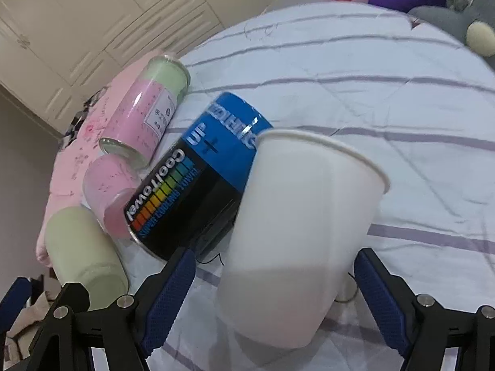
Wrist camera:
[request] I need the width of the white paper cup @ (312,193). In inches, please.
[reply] Around 2.2in, I'd say.
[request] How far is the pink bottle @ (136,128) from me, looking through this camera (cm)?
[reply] 22.3cm from the camera.
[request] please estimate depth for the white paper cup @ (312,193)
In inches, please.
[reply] Somewhere near 3.7in.
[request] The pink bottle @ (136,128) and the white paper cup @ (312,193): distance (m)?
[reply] That's roughly 0.213m.
